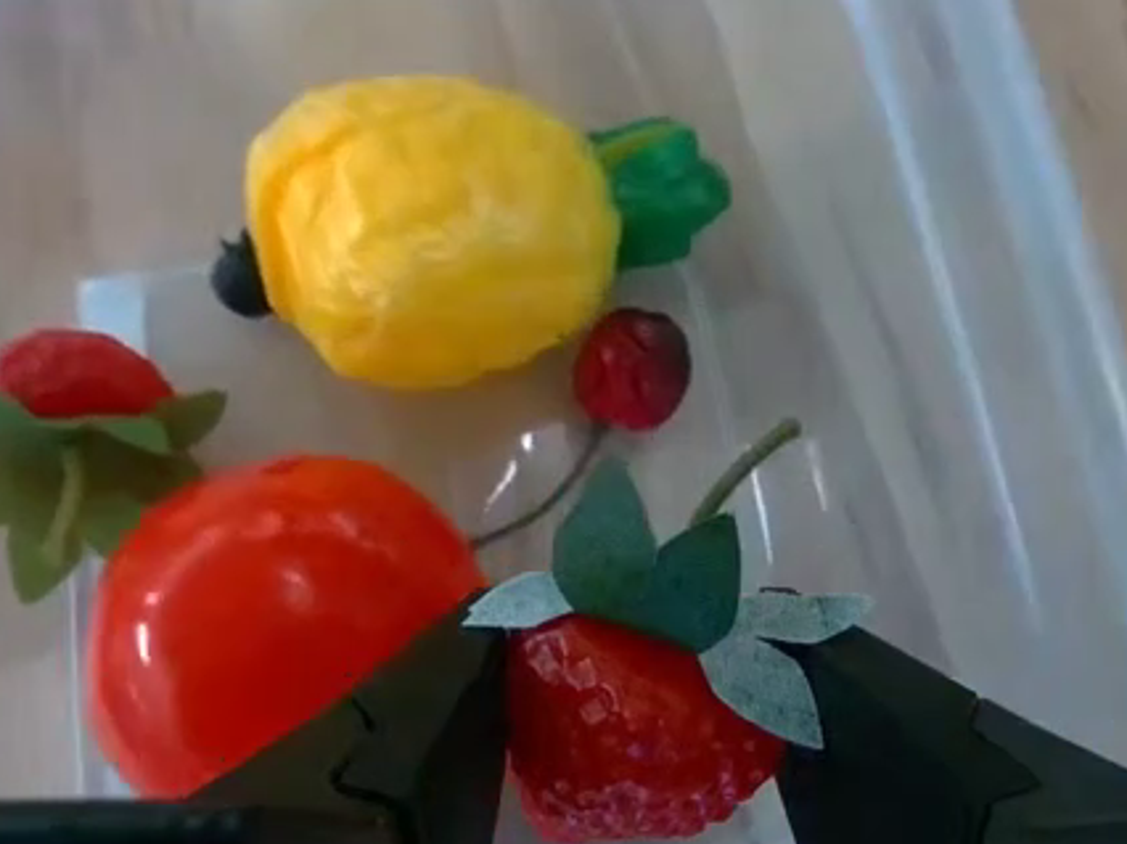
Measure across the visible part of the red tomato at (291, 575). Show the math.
Real size ≈ 4.7 cm
Edge pixels: (92, 703), (418, 495)
Size in pixels = √((418 - 92)² + (703 - 495)²) = 387 px
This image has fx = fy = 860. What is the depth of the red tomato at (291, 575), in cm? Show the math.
Distance = focal length · real size / size in pixels = 860 · 4.7 / 387 = 10.4 cm
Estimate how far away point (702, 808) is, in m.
0.088
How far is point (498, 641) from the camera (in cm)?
8.9
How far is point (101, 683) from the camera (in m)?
0.103
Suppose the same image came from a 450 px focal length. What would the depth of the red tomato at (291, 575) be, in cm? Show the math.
Distance = focal length · real size / size in pixels = 450 · 4.7 / 387 = 5.5 cm
